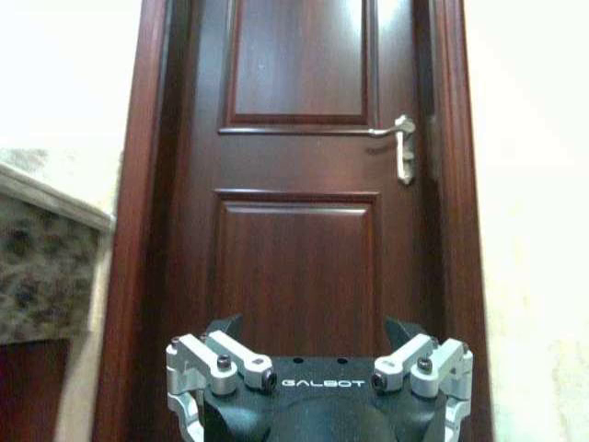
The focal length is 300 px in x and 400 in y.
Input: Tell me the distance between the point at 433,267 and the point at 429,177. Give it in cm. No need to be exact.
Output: Around 18 cm.
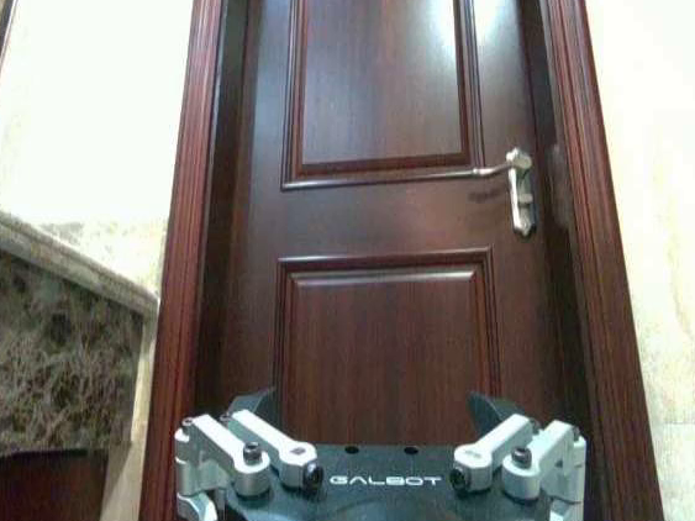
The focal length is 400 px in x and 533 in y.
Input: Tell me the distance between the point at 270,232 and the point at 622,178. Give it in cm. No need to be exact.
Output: Around 71 cm.
